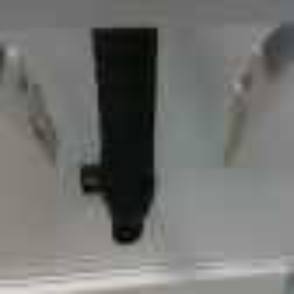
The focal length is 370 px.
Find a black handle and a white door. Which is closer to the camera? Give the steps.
Black handle: pixel (127, 131), depth ≈ 19.7 cm
White door: pixel (201, 236), depth ≈ 34.3 cm
Comparison: 19.7 < 34.3
Closer: black handle
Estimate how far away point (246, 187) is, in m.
0.325
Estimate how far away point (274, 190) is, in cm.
33.0
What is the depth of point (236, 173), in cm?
31.7
